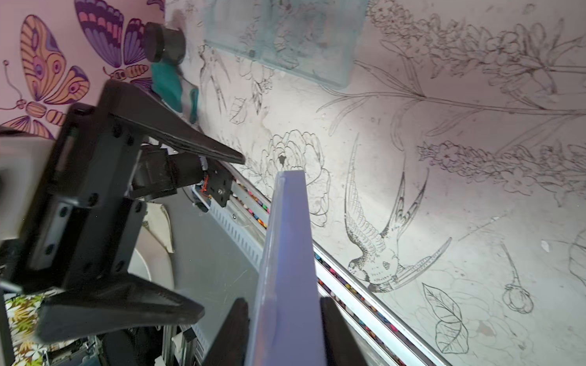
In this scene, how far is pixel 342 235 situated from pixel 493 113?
196mm

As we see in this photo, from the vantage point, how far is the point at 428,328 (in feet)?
0.956

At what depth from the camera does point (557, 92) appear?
18.9cm

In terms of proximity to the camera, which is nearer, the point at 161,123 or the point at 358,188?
the point at 161,123

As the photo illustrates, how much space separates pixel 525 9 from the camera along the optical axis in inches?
7.44

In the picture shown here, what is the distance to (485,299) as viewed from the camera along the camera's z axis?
24.9cm

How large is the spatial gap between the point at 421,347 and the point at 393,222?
0.420 feet

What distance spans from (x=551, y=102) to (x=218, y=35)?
438mm

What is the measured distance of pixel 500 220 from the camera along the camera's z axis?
0.750 feet

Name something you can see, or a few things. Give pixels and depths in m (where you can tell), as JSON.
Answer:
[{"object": "teal glove", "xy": [169, 87], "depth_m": 0.552}, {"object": "case", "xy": [283, 258]}]

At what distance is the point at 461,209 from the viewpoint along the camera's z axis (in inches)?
9.66

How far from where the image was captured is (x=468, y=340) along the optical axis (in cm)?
26.7

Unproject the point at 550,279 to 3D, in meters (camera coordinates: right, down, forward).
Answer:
(0.197, 0.068, 0.216)

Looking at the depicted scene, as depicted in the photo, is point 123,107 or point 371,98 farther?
point 371,98

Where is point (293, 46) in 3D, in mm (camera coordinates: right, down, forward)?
(-1, -167, 335)

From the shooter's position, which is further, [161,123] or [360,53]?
[360,53]

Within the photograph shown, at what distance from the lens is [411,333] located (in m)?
0.306

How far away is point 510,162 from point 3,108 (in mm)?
840
